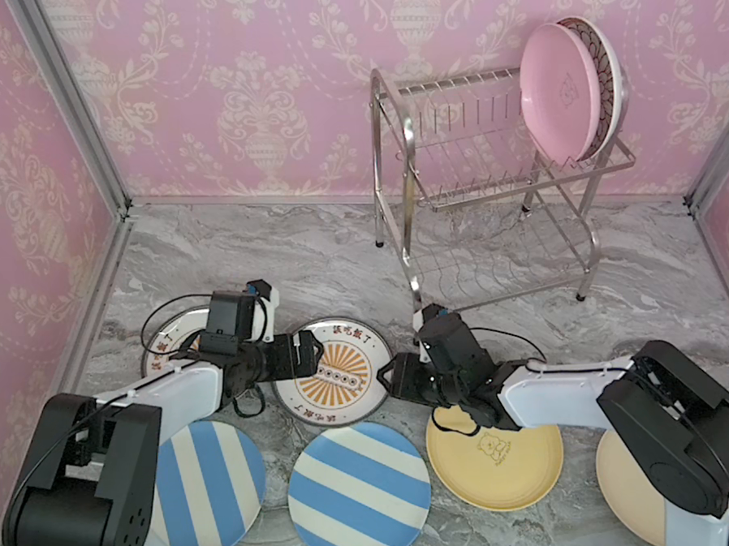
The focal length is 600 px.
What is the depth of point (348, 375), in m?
0.985
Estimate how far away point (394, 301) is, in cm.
108.2
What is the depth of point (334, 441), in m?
0.902
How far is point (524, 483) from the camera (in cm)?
86.2
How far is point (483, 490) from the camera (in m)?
0.860
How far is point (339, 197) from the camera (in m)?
1.267
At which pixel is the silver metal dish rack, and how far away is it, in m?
(480, 218), 1.211 m
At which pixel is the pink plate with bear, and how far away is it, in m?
(548, 73), 0.905 m
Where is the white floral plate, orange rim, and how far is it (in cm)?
(610, 71), 76.7 cm
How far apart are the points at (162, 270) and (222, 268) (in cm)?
11.2
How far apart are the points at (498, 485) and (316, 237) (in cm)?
56.6
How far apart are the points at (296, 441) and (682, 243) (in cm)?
81.6
